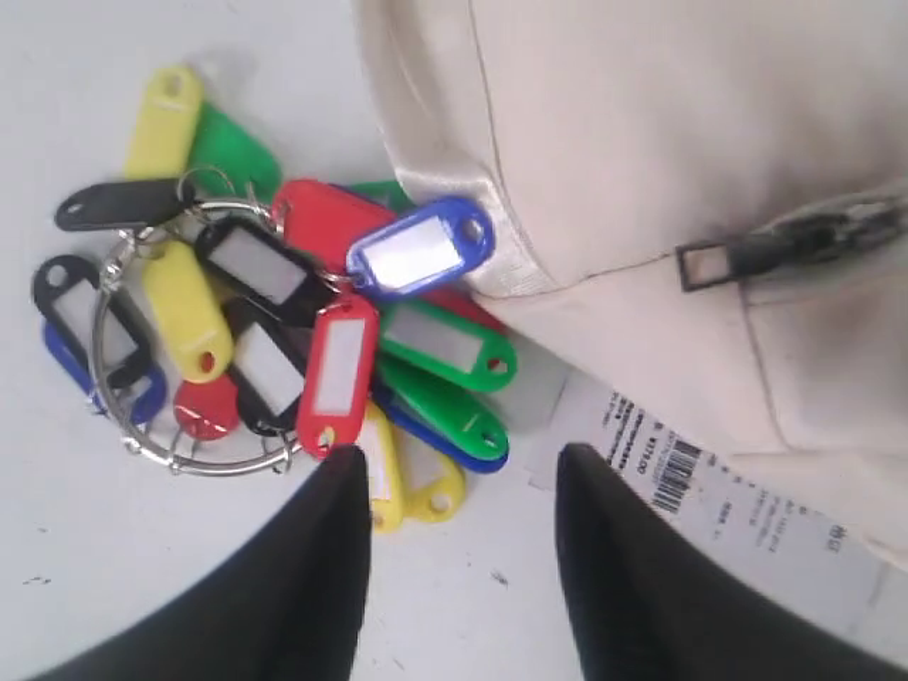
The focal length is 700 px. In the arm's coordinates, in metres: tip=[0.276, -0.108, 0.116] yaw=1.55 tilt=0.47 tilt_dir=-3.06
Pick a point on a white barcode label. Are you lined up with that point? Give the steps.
White barcode label: pixel (673, 481)
Where the gripper would land: (472, 449)
Error right in the picture ≈ 0.061 m
Error up in the picture ≈ -0.011 m
Picture right, in the arm's axes = (cos(yaw), sin(yaw)) = (cos(1.55), sin(1.55)) = (0.021, 1.000)
Picture up, in the arm's axes = (-sin(yaw), cos(yaw)) = (-1.000, 0.021)
Move = error right × picture right + error up × picture up = 0.061 × (0.021, 1.000) + (-0.011) × (-1.000, 0.021) = (0.012, 0.061) m
Target = tip + move = (0.276, -0.108) + (0.012, 0.061) = (0.288, -0.047) m
Length of the move = √(0.012² + 0.061²) = 0.062 m
Lined up (within 0.02 m)? 0.062 ≥ 0.02, so no
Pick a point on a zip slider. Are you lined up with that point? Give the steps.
Zip slider: pixel (820, 237)
Where the gripper would land: (472, 449)
Error right in the picture ≈ 0.072 m
Error up in the picture ≈ 0.049 m
Picture right, in the arm's axes = (cos(yaw), sin(yaw)) = (cos(1.55), sin(1.55)) = (0.021, 1.000)
Picture up, in the arm's axes = (-sin(yaw), cos(yaw)) = (-1.000, 0.021)
Move = error right × picture right + error up × picture up = 0.072 × (0.021, 1.000) + 0.049 × (-1.000, 0.021) = (-0.047, 0.073) m
Target = tip + move = (0.276, -0.108) + (-0.047, 0.073) = (0.229, -0.035) m
Length of the move = √((-0.047)² + 0.073²) = 0.087 m
Lined up (within 0.02 m)? 0.087 ≥ 0.02, so no
